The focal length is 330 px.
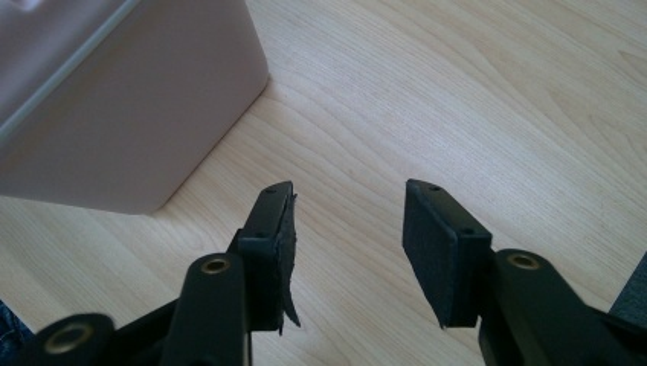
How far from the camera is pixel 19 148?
0.12 metres

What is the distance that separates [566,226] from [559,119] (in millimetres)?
74

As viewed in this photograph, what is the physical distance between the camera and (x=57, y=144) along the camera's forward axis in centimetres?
13.2

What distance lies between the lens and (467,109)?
0.23 metres

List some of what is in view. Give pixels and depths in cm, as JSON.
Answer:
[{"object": "box", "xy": [115, 98], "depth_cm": 14.1}]

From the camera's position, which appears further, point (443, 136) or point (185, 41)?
point (443, 136)

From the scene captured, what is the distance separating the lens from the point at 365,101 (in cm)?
24.1

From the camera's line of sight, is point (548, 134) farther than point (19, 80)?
Yes

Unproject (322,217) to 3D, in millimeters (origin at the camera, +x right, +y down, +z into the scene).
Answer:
(0, 24, 226)

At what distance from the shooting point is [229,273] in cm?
6.6

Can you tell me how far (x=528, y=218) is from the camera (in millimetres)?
216

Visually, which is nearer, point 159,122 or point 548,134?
point 159,122

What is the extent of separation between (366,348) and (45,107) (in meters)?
0.20

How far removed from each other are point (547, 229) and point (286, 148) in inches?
7.16

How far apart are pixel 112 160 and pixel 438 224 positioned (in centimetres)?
16.0

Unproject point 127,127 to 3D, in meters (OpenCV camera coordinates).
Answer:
(-0.094, -0.027, 0.158)

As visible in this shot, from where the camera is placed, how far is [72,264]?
0.760 feet

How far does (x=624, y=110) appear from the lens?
226mm
